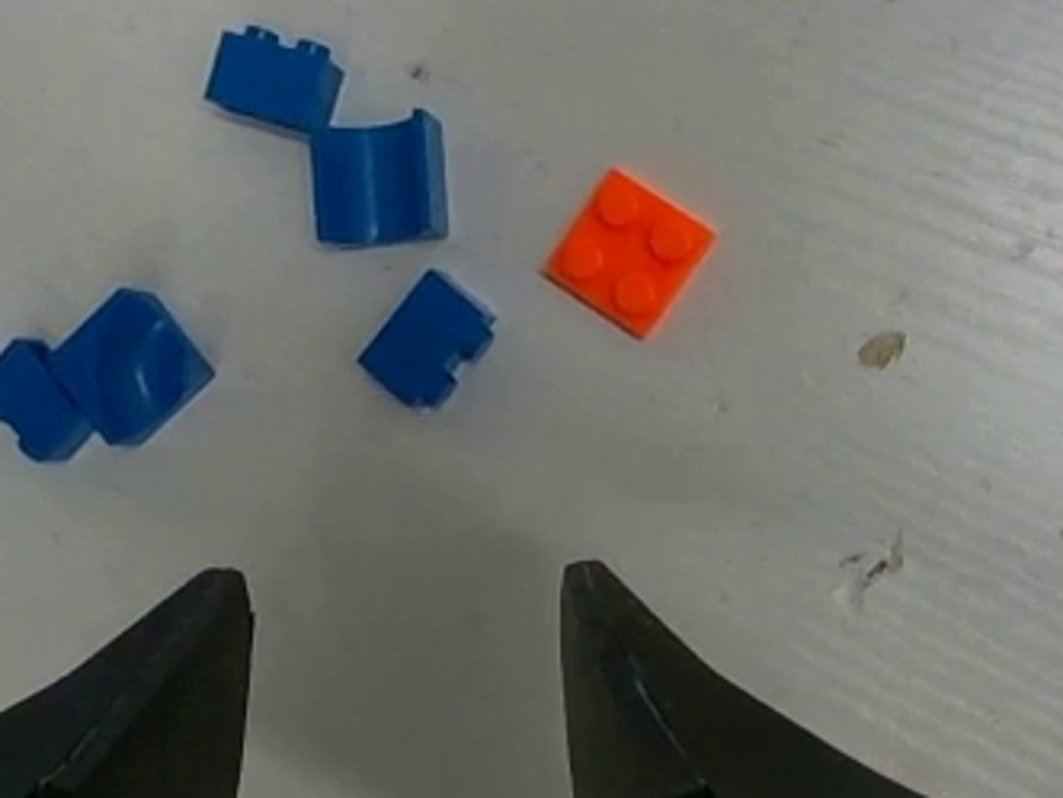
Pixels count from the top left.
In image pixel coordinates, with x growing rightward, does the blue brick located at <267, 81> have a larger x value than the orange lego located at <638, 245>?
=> no
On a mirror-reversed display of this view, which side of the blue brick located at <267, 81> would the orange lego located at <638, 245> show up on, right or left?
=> left
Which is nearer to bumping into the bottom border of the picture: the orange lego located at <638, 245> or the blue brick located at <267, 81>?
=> the orange lego
